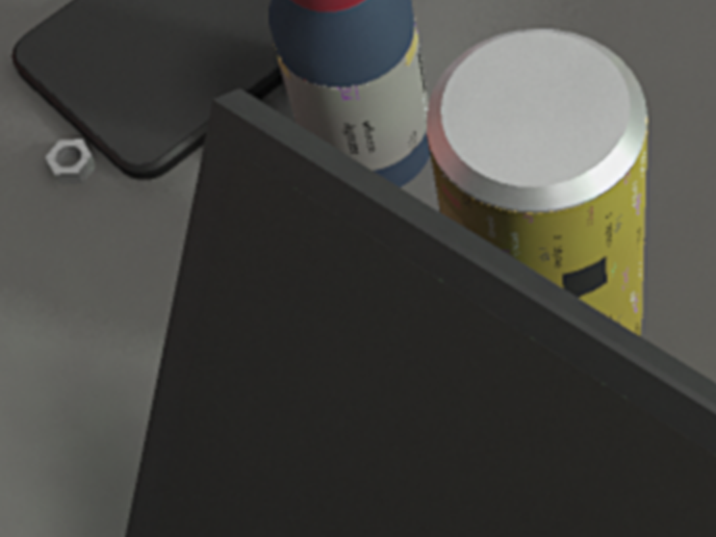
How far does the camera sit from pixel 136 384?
537 millimetres

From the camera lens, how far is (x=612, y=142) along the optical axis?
15.70 inches

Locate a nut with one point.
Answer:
(65,152)

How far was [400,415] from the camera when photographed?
0.365 metres

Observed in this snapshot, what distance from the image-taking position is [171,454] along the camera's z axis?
0.417 meters

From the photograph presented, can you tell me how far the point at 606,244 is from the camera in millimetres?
419

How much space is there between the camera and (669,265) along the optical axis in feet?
1.748

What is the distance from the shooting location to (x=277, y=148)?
35.9 centimetres

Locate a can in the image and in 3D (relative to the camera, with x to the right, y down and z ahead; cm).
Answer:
(548, 161), at (4.4, -2.5, 39.9)

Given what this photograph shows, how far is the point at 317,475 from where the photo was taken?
0.388 metres

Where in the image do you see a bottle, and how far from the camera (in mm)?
(348,40), 495 mm
